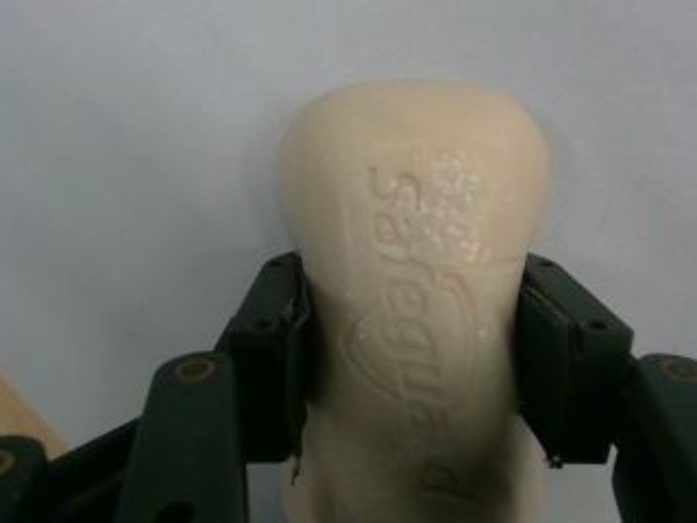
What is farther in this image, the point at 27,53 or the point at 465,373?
the point at 27,53

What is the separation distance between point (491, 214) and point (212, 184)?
2.61 inches

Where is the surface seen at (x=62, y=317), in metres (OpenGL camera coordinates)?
(-0.068, -0.013, -0.116)

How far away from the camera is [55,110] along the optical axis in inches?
4.43

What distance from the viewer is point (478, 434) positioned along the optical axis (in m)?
0.079

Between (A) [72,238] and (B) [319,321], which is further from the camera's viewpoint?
(A) [72,238]

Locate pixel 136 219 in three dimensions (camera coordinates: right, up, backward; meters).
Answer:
(-0.050, 0.010, -0.114)

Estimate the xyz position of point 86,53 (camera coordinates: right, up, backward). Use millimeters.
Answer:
(-61, 48, -112)

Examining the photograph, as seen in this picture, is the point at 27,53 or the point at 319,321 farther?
the point at 27,53

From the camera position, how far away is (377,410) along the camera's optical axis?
0.080m

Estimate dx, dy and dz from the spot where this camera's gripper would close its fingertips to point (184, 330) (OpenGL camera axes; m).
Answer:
(-0.053, -0.010, -0.003)

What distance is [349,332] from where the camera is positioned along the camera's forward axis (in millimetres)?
80

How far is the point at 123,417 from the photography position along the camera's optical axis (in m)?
0.117

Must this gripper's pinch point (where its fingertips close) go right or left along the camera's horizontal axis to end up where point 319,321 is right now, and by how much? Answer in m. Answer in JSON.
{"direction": "left", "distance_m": 0.019}

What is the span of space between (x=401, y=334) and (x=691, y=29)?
102 mm

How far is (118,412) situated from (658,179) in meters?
0.141

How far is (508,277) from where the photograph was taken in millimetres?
82

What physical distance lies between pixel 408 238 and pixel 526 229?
23mm

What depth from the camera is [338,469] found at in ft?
0.272

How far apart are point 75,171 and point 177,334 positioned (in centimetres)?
4.5

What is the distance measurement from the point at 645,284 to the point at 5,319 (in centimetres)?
15.4

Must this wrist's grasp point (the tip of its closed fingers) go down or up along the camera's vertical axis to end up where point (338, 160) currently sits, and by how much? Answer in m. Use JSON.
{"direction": "up", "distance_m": 0.023}

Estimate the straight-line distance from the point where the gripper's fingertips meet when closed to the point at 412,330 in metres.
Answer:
0.034

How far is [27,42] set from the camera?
0.112m

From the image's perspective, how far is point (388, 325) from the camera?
7.9 cm
